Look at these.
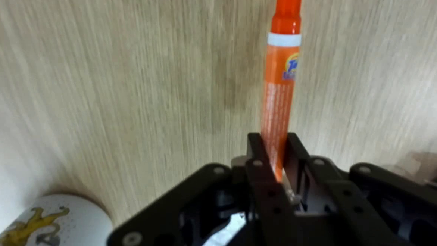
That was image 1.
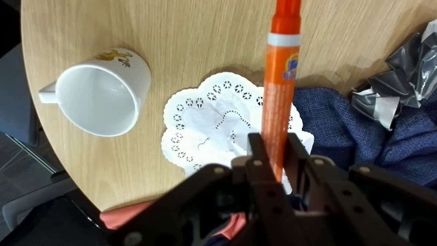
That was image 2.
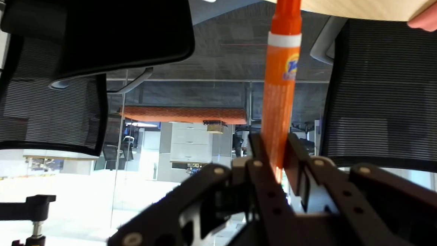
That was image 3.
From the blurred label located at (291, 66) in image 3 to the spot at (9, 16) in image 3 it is 46 in.
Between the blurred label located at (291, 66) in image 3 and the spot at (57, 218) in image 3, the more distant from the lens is the spot at (57, 218) in image 3.
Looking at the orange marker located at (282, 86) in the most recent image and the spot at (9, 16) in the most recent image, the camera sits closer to the orange marker located at (282, 86) in the most recent image.
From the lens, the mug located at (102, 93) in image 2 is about 15 in away.
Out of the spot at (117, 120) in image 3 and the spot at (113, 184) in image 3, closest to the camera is the spot at (117, 120) in image 3.
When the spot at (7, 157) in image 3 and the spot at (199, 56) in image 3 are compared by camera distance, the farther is the spot at (7, 157) in image 3.
